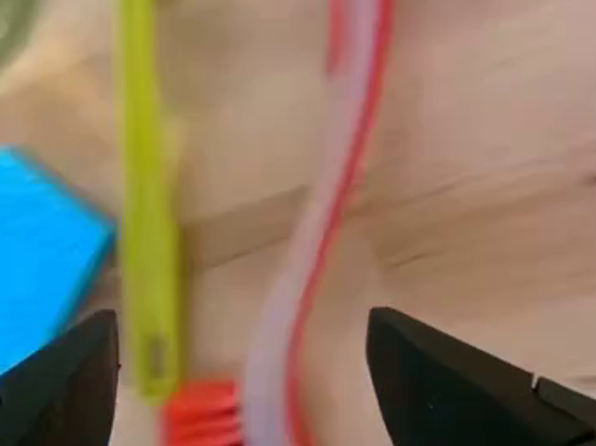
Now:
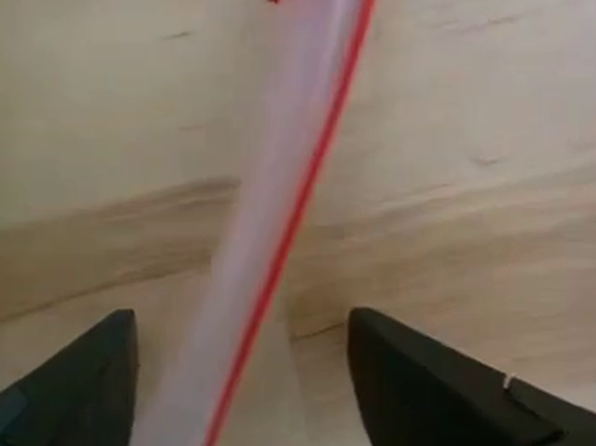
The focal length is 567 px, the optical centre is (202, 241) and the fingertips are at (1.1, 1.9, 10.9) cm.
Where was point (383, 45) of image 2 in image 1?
[421, 89]
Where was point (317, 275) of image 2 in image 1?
[393, 228]
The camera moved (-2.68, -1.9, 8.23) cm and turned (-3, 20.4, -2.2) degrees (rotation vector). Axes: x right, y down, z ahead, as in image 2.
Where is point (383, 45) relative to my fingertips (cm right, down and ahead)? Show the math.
Same point in image 1: (421, 89)
Lens distortion: small
Without the rotation = (421, 89) rotated by (3, -20.4, 2.2) degrees = (216, 73)
Shift in x = 216 - 383 = -167 px
Pixels from centre = 216 - 202 = 14 px
Depth = (focal length * move right - pixels from centre * move ahead) / shift = (567 * (-2.68) - 14 * 8.23) / (-167) = (-1519.56 - 115.22) / (-167) = -1634.78 / (-167) = 9.8 cm
Right of the camera = (x - centre x) * depth / focal length = (383 - 202) * 9.8 / 567 = 3.1 cm
Down from the camera = (y - centre y) * depth / focal length = (45 - 241) * 9.8 / 567 = -3.4 cm
Offset = (right, down, depth) - fingertips = (3.1, -3.4, 9.8) - (1.1, 1.9, 10.9) = (2.0, -5.3, -1.1) cm
Between the fingers? no
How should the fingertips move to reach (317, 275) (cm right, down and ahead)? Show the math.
Same point in image 1: (393, 228)
Lens distortion: small
Without the rotation = (393, 228) rotated by (3, -20.4, 2.2) degrees = (185, 203)
Shift in x = 185 - 317 = -132 px
Pixels from centre = 185 - 202 = -17 px
Depth = (focal length * move right - pixels from centre * move ahead) / shift = (567 * (-2.68) - (-17) * 8.23) / (-132) = (-1519.56 - (-139.91)) / (-132) = -1379.65 / (-132) = 10.5 cm
Right of the camera = (x - centre x) * depth / focal length = (317 - 202) * 10.5 / 567 = 2.1 cm
Down from the camera = (y - centre y) * depth / focal length = (275 - 241) * 10.5 / 567 = 0.6 cm
Offset = (right, down, depth) - fingertips = (2.1, 0.6, 10.5) - (1.1, 1.9, 10.9) = (1.0, -1.3, -0.4) cm
Between the fingers? maybe
